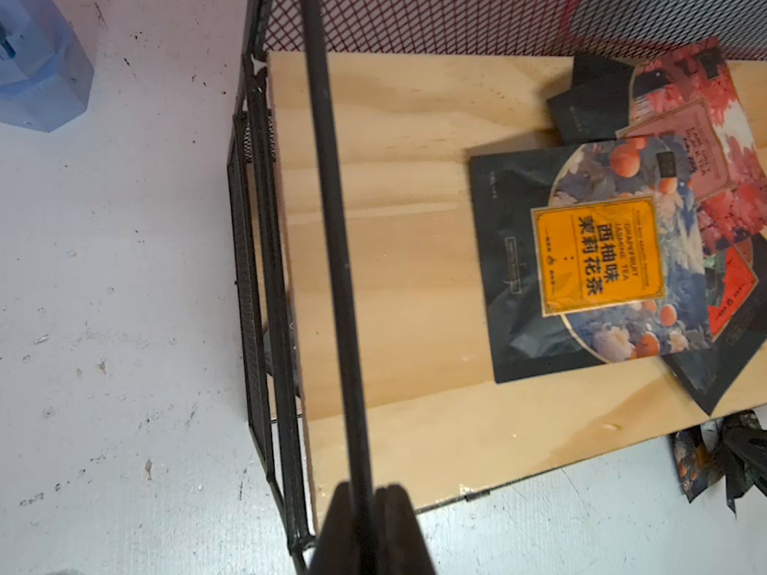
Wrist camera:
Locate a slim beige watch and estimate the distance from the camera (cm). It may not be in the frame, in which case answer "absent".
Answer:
absent
